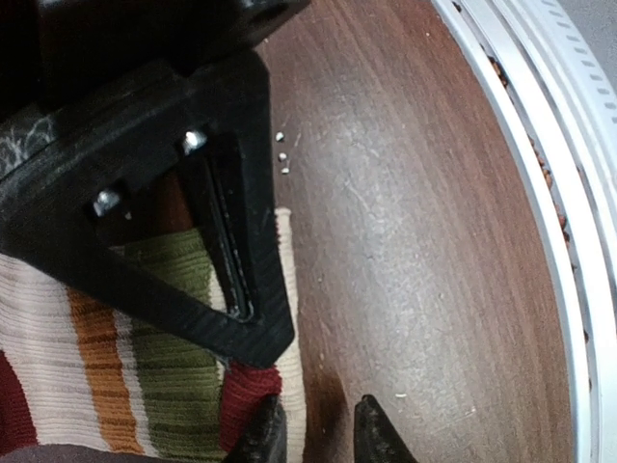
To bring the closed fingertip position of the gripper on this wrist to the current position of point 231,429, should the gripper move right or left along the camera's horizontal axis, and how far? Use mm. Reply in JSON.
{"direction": "left", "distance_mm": 29}

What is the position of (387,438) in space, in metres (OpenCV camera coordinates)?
(0.017, 0.047, 0.067)

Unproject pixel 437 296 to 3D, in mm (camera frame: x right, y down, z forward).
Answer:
(45, 21, 115)

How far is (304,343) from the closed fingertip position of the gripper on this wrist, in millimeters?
24

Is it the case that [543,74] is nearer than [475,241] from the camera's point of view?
No

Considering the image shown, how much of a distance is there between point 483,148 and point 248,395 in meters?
0.136

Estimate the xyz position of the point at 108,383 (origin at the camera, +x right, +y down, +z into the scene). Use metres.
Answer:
(-0.076, 0.052, 0.094)

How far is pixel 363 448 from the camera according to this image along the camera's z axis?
7.2cm

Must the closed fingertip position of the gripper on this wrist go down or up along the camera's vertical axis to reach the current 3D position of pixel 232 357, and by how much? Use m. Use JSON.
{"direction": "up", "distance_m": 0.022}

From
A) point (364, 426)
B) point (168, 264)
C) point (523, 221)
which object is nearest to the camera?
point (364, 426)

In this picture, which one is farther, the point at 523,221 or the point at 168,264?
the point at 523,221

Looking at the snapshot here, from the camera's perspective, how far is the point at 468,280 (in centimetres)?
11.7

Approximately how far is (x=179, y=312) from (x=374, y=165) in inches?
3.47

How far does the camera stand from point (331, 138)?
122 millimetres

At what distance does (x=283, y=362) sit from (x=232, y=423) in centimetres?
2.8

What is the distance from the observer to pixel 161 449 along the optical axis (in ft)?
0.297

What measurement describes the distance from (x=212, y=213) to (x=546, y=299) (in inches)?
5.49

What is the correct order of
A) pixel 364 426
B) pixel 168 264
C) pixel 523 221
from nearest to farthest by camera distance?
pixel 364 426, pixel 168 264, pixel 523 221

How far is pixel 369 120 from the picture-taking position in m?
0.125

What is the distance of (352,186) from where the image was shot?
11.9 centimetres

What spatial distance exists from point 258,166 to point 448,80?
0.369 ft

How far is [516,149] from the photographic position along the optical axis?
13.0 centimetres

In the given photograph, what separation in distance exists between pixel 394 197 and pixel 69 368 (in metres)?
0.143

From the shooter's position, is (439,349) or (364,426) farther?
(439,349)

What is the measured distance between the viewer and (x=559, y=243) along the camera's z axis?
0.406 ft

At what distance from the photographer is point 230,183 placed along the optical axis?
0.250ft

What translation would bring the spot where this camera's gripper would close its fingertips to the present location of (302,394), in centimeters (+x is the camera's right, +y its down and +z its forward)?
(-0.6, -0.1, 0.8)
